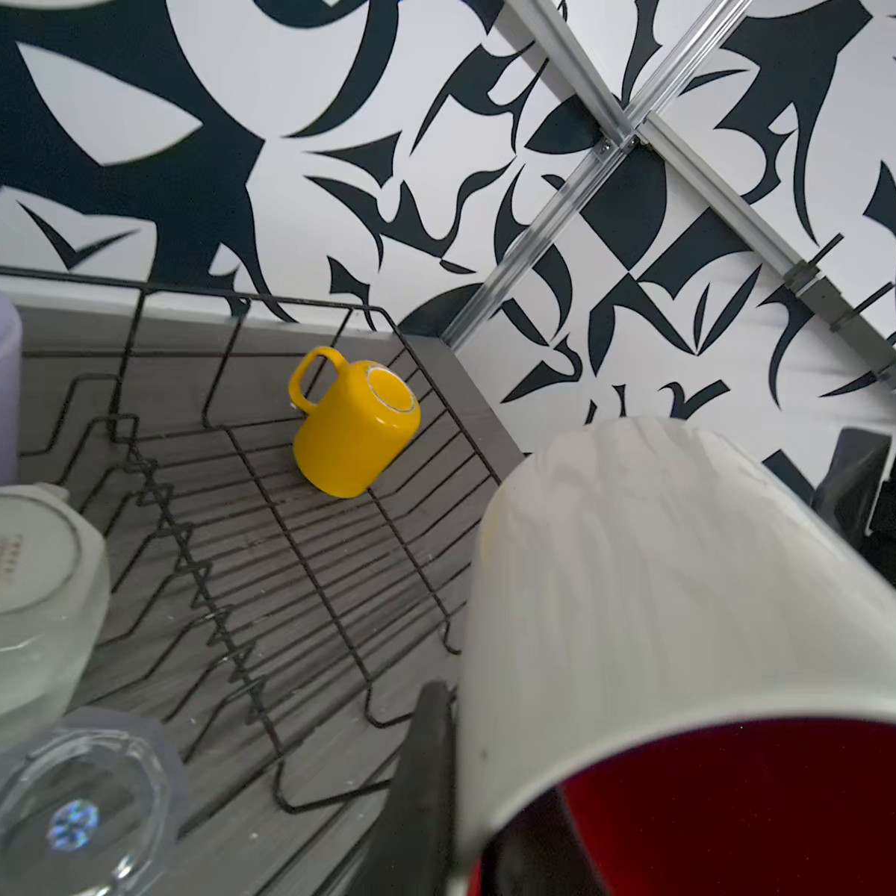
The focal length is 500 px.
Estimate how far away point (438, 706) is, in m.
0.084
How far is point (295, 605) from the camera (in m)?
0.395
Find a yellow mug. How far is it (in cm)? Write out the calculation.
Location: (358, 427)
Endpoints: (298, 465), (385, 367)
Size in the image = √((385 − 298)² + (465 − 367)²) = 131 px
Actual size ≈ 11.5 cm
Distance from the camera = focal length × actual size / size in the image = 500 × 11.5 / 131 = 43.9 cm
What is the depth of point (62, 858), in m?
0.155
